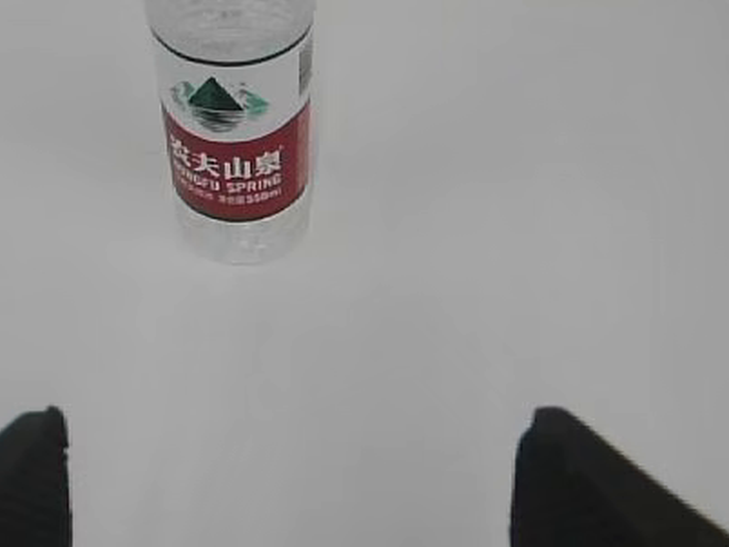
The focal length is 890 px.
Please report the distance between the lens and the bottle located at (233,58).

12.4 inches or so.

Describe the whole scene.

A clear plastic bottle with a red and white label stands on a plain, pale surface. Two dark gripper fingers reach in from the bottom corners, and the rest of the surface in view is mostly empty.

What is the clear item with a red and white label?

It is a clear plastic bottle of Nongfu Spring water.

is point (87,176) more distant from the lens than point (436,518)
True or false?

true

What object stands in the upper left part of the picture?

A plastic water bottle

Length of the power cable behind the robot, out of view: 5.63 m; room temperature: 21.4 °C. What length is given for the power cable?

The power cable's length is given as 5.63 m.

